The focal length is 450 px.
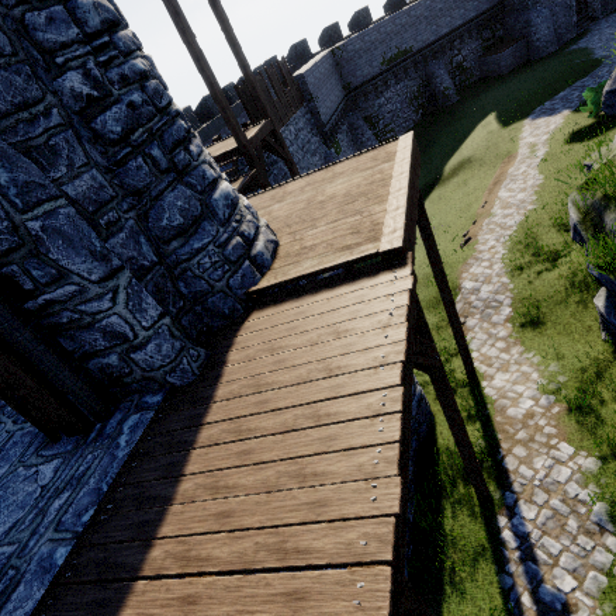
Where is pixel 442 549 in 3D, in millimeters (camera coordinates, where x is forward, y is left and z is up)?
(8063, -2625, -4719)

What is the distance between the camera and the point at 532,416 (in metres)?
9.25

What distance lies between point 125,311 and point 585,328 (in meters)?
10.4

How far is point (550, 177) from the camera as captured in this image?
17423 mm

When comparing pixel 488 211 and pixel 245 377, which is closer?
pixel 245 377

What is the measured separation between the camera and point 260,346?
5500mm

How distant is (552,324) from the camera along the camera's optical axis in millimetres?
11444

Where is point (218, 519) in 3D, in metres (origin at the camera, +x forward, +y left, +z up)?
(3.50, 0.70, -1.70)

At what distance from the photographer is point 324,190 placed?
9.15 metres

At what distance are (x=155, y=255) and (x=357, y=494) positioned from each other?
164 inches

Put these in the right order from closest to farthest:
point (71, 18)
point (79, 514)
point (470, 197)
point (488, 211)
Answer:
point (79, 514) → point (71, 18) → point (488, 211) → point (470, 197)

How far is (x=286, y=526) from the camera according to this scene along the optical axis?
3.17 m

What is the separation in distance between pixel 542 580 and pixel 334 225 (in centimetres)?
690

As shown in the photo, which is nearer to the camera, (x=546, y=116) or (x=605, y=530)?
(x=605, y=530)

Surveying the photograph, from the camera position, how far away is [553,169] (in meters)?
18.4

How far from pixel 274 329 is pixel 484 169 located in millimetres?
22285

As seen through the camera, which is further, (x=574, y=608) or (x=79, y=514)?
(x=574, y=608)

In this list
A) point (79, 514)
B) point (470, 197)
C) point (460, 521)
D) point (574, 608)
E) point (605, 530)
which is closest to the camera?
point (79, 514)

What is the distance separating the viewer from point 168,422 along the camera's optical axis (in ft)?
16.5

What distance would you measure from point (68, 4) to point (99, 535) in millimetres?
5648

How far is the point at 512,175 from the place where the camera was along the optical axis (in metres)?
20.0

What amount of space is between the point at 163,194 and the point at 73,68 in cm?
149

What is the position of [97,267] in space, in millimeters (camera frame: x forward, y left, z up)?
(4871, 2082, 364)
